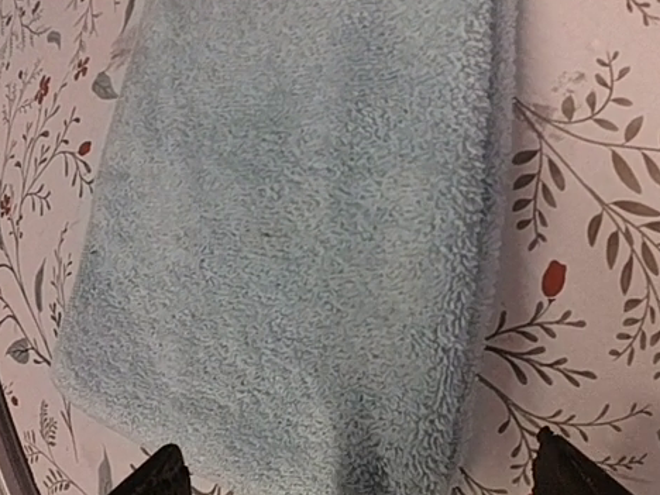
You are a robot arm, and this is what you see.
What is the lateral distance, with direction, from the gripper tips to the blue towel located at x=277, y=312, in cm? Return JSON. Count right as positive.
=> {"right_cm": -2.4}
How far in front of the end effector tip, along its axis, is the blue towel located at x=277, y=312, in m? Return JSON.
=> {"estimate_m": 0.049}
